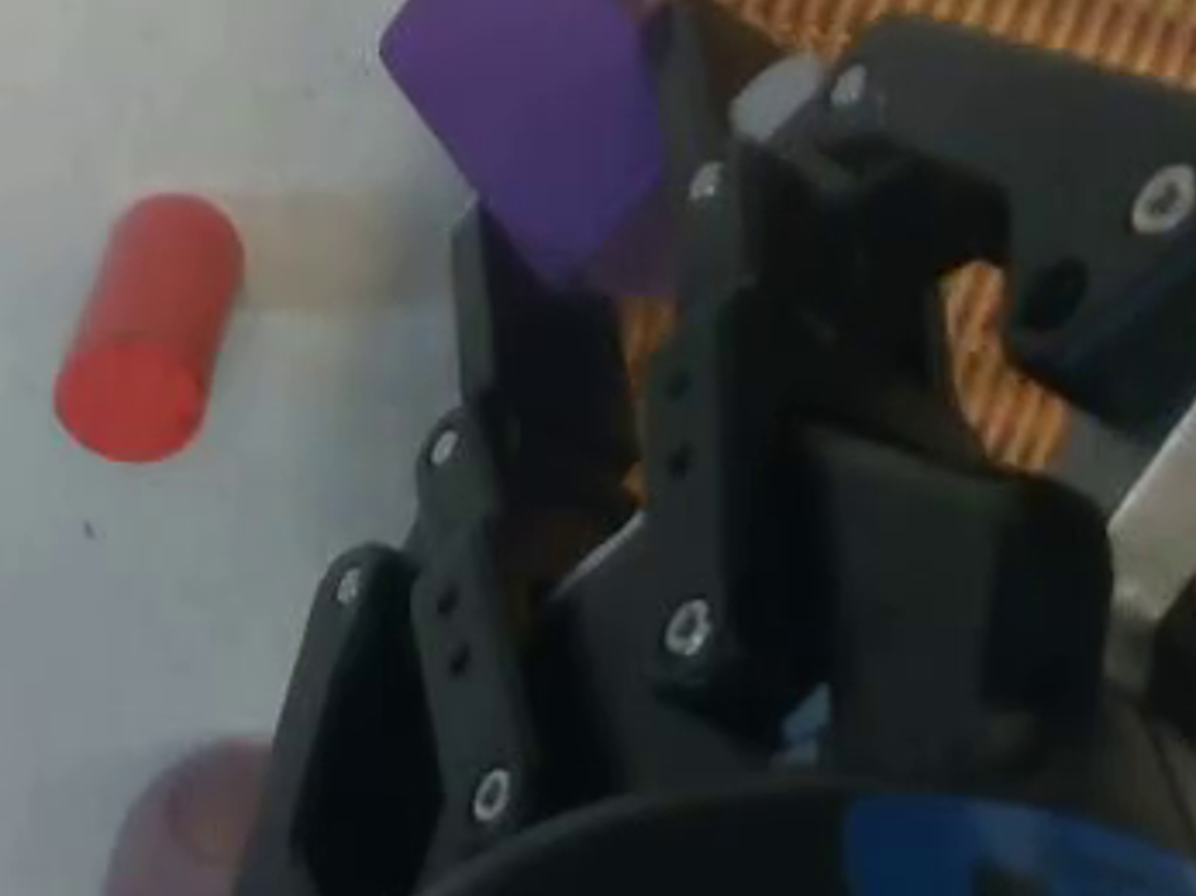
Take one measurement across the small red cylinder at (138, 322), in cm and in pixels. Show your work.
Physical size ≈ 2.7 cm
Edges: (86, 305), (217, 348)
Size in pixels = √((217 - 86)² + (348 - 305)²) = 138 px
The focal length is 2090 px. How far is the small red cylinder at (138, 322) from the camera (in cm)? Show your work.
Distance from the camera = focal length × physical size / size in pixels = 2090 × 2.7 / 138 = 40.9 cm
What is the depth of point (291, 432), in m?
0.473
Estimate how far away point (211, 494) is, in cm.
48.5
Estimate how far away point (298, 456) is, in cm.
47.7
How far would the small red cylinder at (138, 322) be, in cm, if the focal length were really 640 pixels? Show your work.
Distance from the camera = focal length × physical size / size in pixels = 640 × 2.7 / 138 = 12.5 cm
